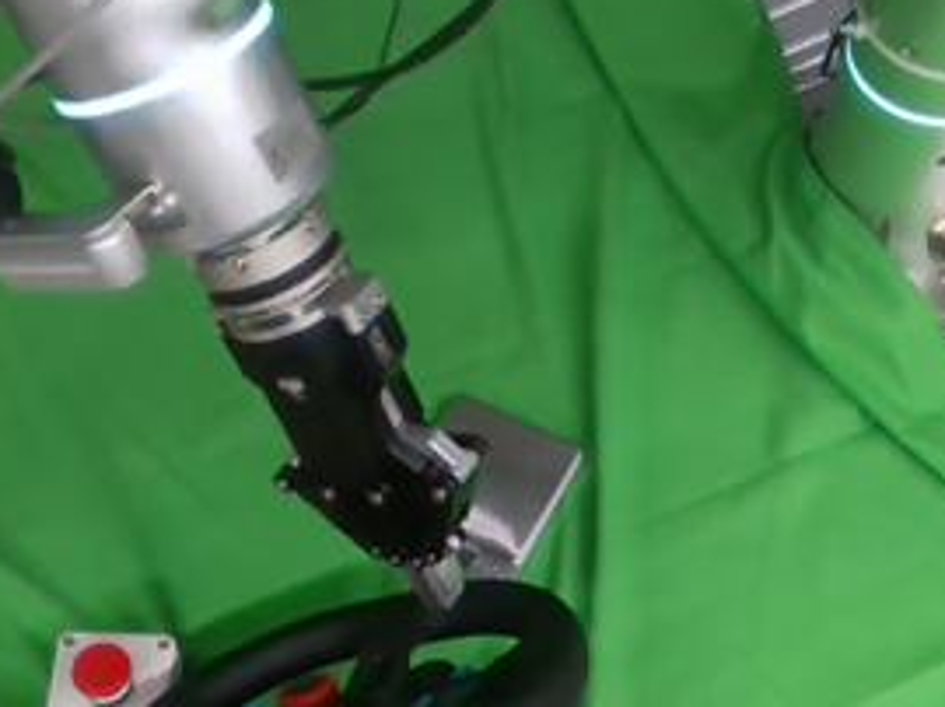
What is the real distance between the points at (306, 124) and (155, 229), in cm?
7.9
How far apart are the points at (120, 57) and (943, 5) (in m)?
0.558
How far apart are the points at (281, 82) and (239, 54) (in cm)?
2.4
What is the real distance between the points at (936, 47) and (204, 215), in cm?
54.5
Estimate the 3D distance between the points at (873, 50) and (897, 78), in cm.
2.5
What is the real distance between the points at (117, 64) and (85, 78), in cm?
1.6
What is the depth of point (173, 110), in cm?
66.5
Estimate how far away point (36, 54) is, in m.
0.656
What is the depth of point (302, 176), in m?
0.696
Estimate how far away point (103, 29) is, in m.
0.634
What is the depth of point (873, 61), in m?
1.063
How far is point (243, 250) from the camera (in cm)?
69.6
